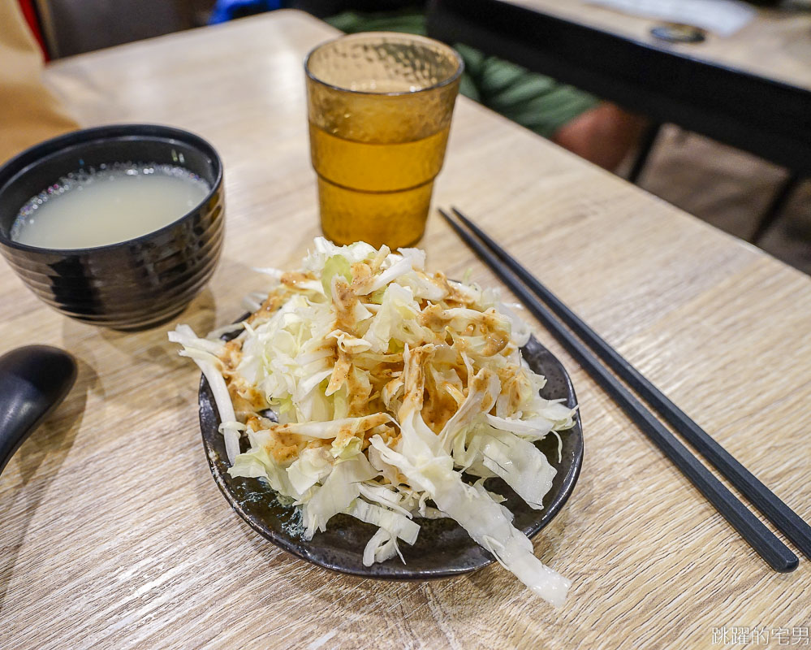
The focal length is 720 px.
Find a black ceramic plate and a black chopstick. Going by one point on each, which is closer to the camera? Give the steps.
Black ceramic plate: pixel (436, 535), depth ≈ 23.2 cm
Black chopstick: pixel (646, 422), depth ≈ 28.3 cm
Depths: 23.2 < 28.3
Closer to the camera: black ceramic plate
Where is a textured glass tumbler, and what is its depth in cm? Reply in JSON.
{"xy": [379, 132], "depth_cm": 32.1}
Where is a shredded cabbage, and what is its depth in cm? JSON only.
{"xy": [386, 400], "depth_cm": 25.0}
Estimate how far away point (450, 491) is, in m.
0.231
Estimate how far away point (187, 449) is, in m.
0.277
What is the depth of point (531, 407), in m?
0.259
